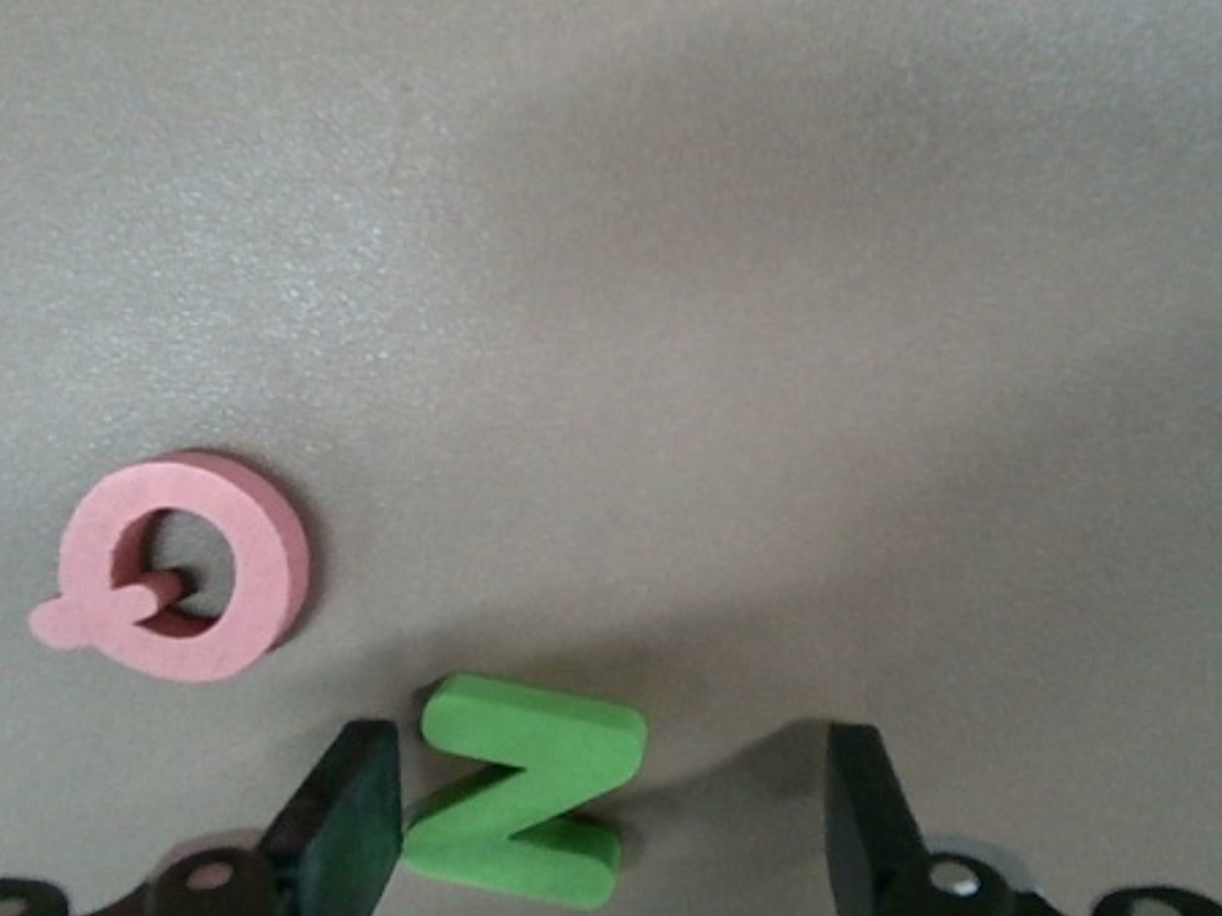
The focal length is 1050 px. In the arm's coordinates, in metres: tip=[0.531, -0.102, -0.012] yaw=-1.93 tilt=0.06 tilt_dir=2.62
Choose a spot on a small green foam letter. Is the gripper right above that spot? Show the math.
Small green foam letter: pixel (499, 830)
Going straight down, the gripper lands at: (609, 806)
Error right in the image ~ -0.015 m
Error up in the image ~ 0.004 m
Image right, in the arm's axes = (cos(yaw), sin(yaw)) = (cos(-1.93), sin(-1.93)) = (-0.352, -0.936)
Image up, in the arm's axes = (-sin(yaw), cos(yaw)) = (0.936, -0.352)
Move = error right * image right + error up * image up = -0.015 * (-0.352, -0.936) + 0.004 * (0.936, -0.352) = (0.009, 0.013) m
New position = tip + move = (0.531, -0.102) + (0.009, 0.013) = (0.540, -0.089) m
Length of the move = sqrt(0.009**2 + 0.013**2) = 0.016 m
Lined up (within 0.02 m)? 0.016 < 0.02, so yes
